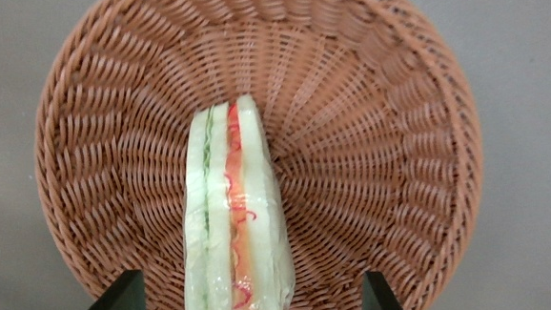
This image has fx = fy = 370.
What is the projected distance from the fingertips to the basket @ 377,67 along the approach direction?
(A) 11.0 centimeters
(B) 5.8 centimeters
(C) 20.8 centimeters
(A)
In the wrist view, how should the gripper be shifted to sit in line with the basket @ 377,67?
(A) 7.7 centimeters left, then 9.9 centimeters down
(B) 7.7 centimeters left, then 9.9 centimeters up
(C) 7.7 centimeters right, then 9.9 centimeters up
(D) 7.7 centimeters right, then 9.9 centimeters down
(C)
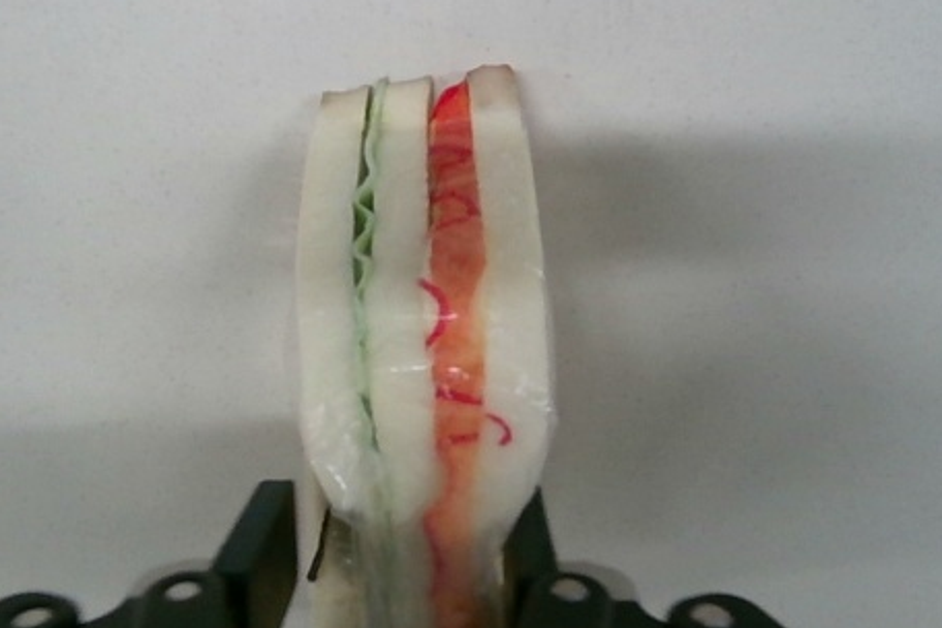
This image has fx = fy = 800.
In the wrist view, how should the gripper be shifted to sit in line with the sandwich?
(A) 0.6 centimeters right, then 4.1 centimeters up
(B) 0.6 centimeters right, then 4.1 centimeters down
(A)
